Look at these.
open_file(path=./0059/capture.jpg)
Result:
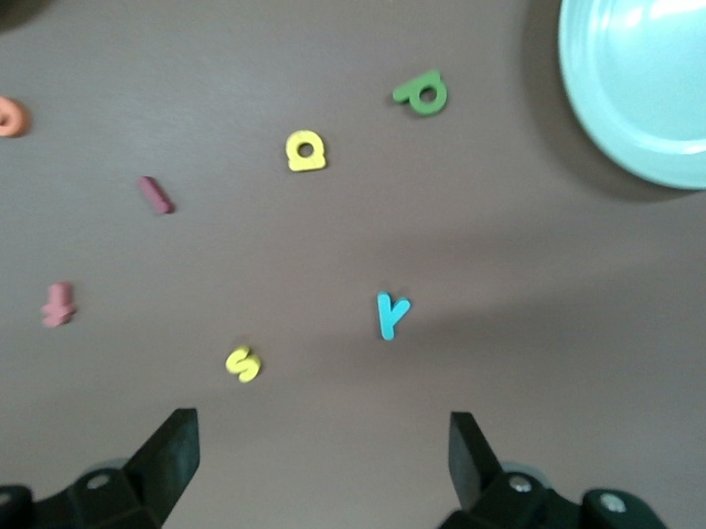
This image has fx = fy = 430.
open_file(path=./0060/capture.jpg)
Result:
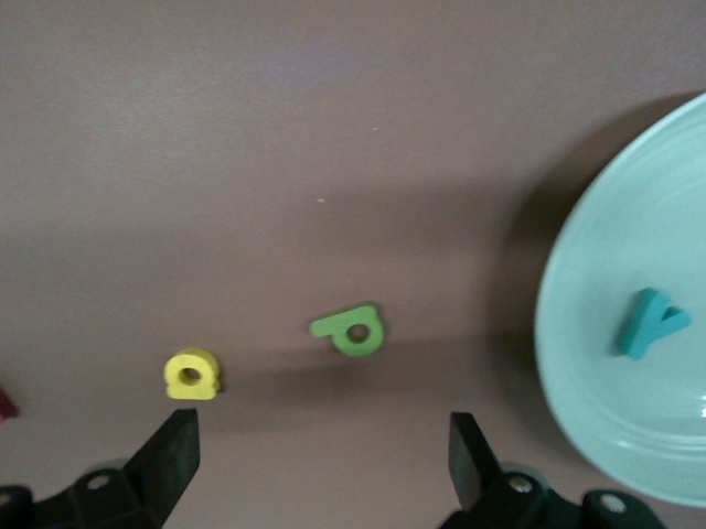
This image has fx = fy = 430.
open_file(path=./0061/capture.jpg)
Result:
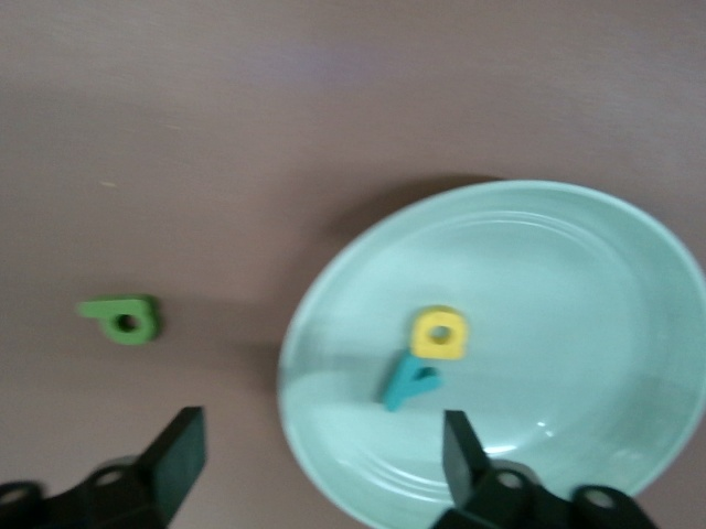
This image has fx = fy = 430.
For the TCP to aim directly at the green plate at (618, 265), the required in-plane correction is 13 cm right and 6 cm up.
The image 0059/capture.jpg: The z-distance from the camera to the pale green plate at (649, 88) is 27 cm.
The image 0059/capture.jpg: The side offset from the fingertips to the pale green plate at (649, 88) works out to 20 cm right.
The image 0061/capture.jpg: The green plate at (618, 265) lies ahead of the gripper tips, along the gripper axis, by 3 cm.
